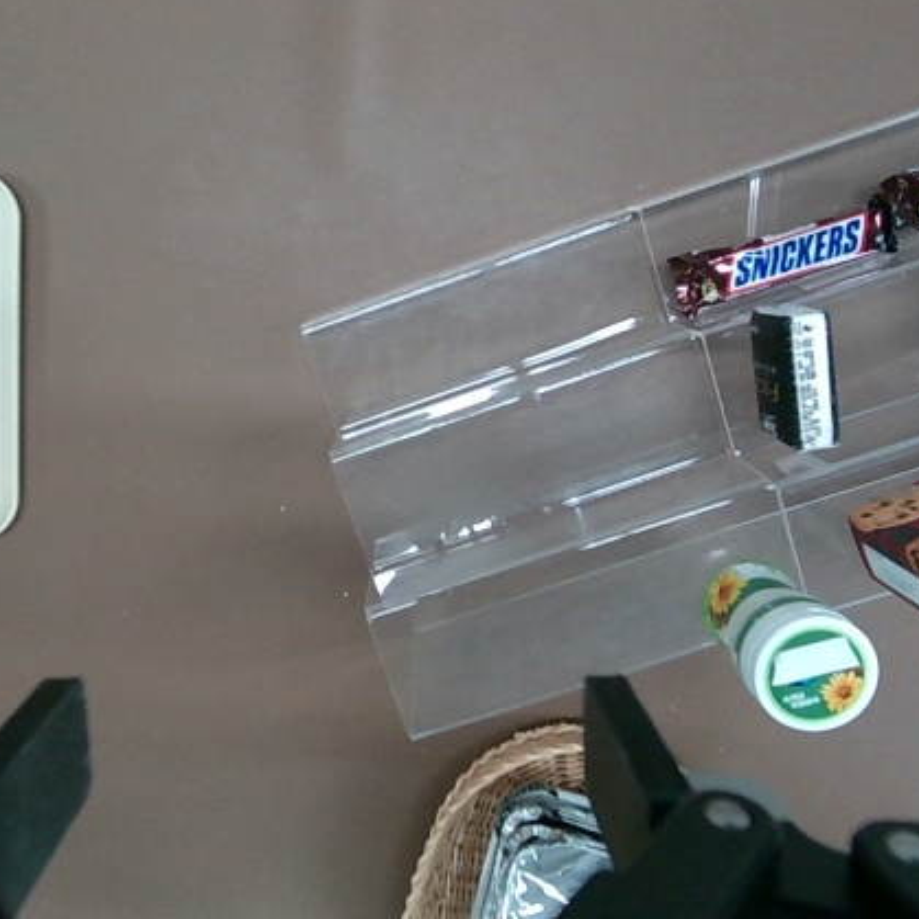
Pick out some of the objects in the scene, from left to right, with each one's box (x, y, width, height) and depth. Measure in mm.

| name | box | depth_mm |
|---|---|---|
| wicker basket | [404, 724, 179, 195] | 601 |
| silver foil packet | [472, 787, 140, 132] | 554 |
| chocolate candy bar | [667, 211, 230, 107] | 504 |
| white round container | [704, 564, 176, 169] | 344 |
| small black box | [750, 305, 88, 145] | 451 |

